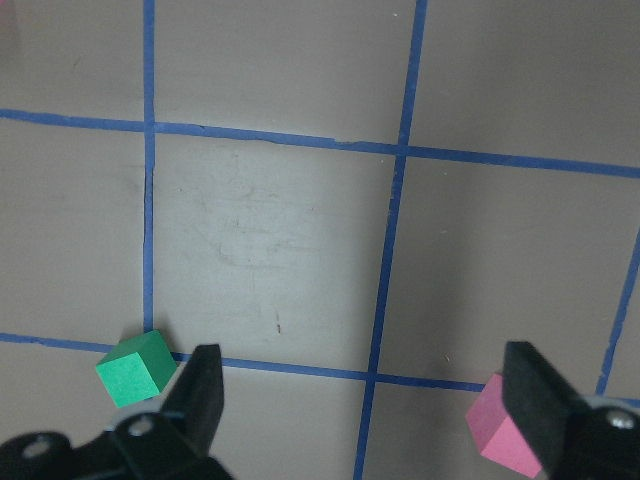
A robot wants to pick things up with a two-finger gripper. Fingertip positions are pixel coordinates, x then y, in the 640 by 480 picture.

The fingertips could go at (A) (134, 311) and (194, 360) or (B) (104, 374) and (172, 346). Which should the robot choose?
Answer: B

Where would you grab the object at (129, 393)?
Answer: [[106, 346], [178, 368]]

